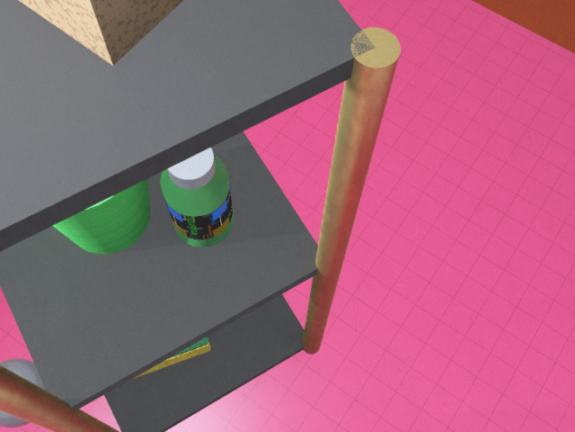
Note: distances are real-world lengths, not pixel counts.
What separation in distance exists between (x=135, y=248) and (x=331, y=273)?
0.472ft

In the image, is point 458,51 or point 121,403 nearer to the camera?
point 121,403

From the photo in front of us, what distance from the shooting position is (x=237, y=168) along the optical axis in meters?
0.52

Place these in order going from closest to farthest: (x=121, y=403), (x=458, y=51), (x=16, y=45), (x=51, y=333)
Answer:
(x=16, y=45), (x=51, y=333), (x=121, y=403), (x=458, y=51)

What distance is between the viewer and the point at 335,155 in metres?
0.34

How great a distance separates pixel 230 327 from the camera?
0.72 meters

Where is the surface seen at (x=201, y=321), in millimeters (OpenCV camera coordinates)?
(-60, 74, 468)

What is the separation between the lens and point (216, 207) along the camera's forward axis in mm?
440

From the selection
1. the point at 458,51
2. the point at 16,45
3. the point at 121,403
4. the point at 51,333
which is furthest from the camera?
the point at 458,51

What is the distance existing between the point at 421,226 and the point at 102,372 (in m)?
0.44

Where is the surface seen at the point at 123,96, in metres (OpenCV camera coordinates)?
(-0.062, -0.045, 0.254)

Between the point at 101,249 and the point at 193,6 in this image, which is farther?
the point at 101,249

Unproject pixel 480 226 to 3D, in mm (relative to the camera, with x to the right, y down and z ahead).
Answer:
(226, 12, 785)

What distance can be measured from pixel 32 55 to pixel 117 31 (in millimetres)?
39

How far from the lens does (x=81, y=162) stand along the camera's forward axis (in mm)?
242

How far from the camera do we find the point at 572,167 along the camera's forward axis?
819 mm

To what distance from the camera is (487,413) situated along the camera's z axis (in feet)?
2.29

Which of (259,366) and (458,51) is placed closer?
(259,366)

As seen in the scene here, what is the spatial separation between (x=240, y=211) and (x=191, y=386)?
0.27 m

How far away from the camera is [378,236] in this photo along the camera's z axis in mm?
777

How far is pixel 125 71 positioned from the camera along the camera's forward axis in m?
0.26

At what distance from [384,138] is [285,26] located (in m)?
0.58

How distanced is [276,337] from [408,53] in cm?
42.0
